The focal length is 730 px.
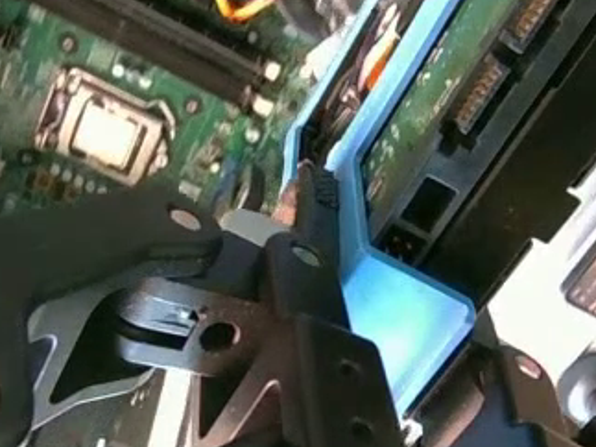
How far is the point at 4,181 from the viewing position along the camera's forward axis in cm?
45.5

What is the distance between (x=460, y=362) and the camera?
0.421 ft

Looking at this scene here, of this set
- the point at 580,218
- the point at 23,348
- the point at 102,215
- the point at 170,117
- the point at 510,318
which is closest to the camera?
the point at 23,348

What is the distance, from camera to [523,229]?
0.122m

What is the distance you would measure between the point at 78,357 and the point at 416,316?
5.6 centimetres

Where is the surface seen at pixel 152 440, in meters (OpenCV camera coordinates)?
(-0.086, 0.128, 0.422)

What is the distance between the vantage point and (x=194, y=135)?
17.39 inches

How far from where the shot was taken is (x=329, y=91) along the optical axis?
0.241m

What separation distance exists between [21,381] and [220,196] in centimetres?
36.6

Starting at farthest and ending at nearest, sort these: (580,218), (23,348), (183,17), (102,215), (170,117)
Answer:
(580,218) → (170,117) → (183,17) → (102,215) → (23,348)

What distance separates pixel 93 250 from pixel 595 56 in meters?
0.077

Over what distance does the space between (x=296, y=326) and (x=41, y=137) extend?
38.4cm

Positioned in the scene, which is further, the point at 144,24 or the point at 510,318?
the point at 510,318

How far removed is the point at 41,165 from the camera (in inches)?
17.69

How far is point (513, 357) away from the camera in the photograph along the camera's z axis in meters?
0.124

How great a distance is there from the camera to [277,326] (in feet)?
0.319

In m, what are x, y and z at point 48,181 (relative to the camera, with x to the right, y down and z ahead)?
(-0.150, -0.024, 0.449)

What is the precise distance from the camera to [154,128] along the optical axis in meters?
0.436

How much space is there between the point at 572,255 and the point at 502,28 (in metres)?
0.416

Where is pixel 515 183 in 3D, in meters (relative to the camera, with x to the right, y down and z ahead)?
(0.036, -0.006, 0.119)

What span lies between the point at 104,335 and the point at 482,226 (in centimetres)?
6.4

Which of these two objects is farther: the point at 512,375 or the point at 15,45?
the point at 15,45

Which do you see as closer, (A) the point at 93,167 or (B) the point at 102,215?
(B) the point at 102,215
